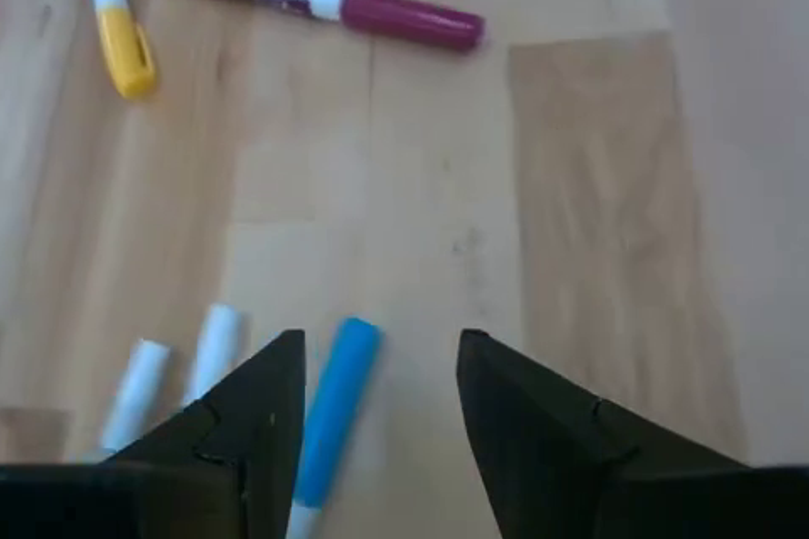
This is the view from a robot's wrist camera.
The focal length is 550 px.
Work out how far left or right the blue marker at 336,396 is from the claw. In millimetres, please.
Roughly 10 millimetres to the left.
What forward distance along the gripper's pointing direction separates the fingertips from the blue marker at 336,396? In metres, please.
0.02 metres more.
